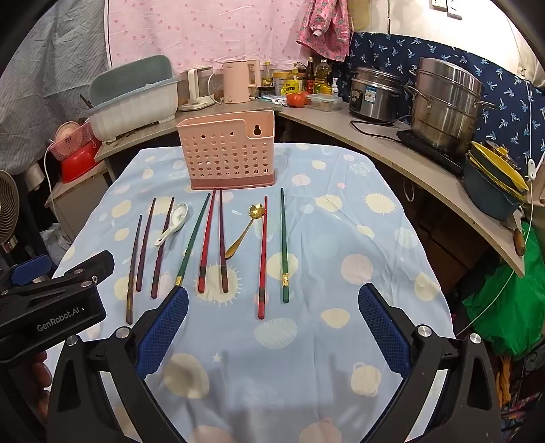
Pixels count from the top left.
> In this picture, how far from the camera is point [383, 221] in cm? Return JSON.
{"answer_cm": 35.0}
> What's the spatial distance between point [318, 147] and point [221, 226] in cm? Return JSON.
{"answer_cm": 36.2}
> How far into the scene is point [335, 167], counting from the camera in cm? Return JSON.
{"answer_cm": 48.0}
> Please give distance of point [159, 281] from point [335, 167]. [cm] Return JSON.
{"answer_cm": 43.9}
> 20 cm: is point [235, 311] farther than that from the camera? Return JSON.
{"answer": true}
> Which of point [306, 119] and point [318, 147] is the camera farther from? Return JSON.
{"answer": "point [306, 119]"}
